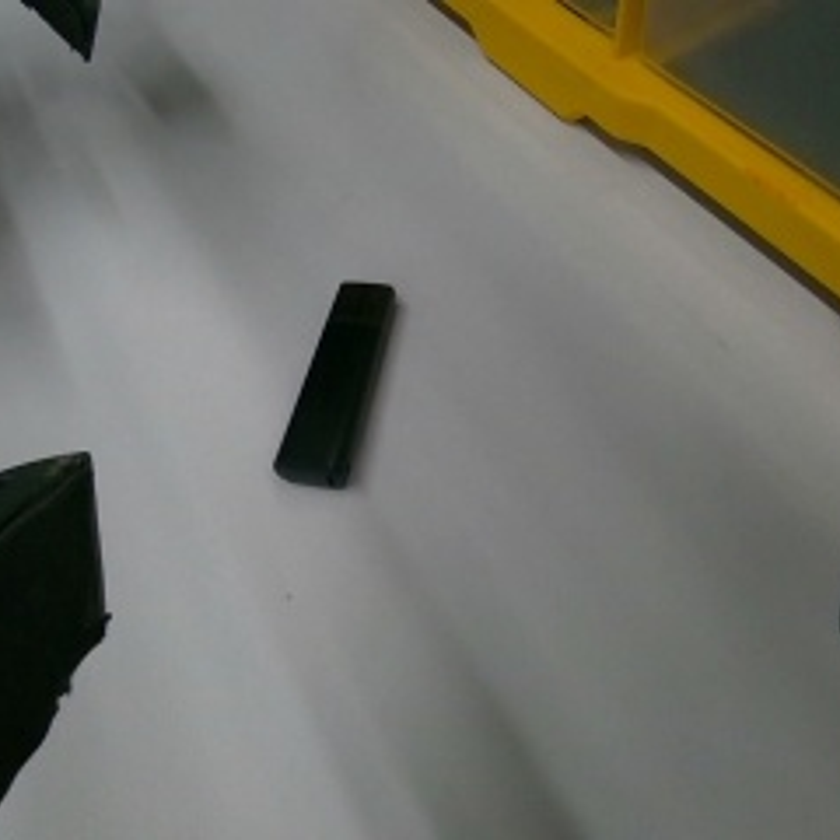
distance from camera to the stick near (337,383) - 7.7 in.
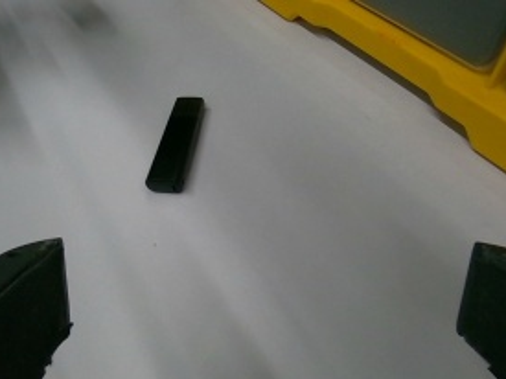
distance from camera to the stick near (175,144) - 8.0 in.
